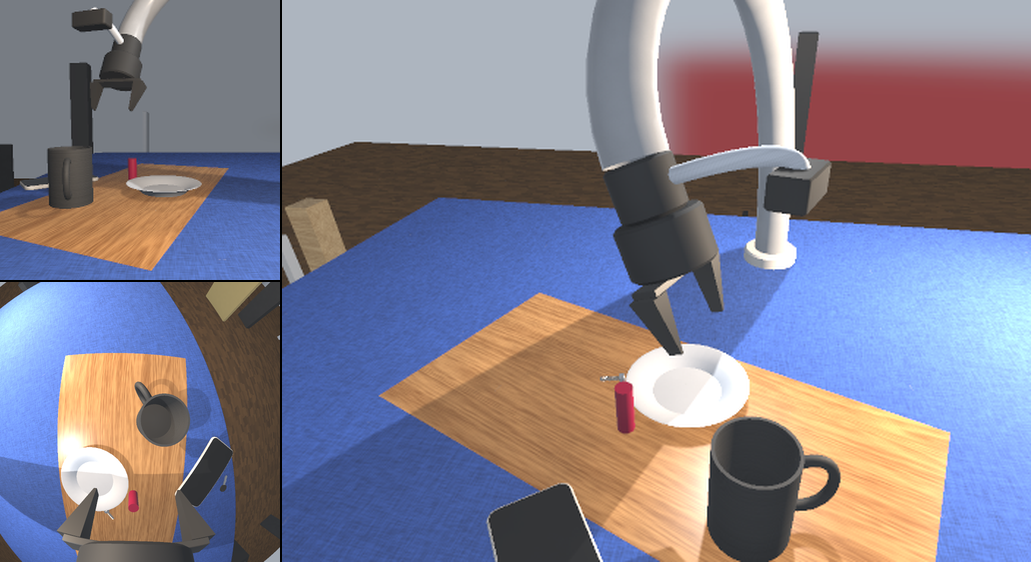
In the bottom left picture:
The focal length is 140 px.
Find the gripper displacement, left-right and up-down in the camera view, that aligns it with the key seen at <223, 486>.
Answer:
21.0 cm to the right, 15.0 cm down
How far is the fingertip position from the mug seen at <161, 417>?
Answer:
roughly 18.0 cm
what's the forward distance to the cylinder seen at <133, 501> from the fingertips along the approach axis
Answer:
roughly 6.8 cm
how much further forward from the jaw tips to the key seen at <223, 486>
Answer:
roughly 11.5 cm
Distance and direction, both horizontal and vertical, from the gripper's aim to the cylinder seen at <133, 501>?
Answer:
0.9 cm to the left, 11.1 cm down
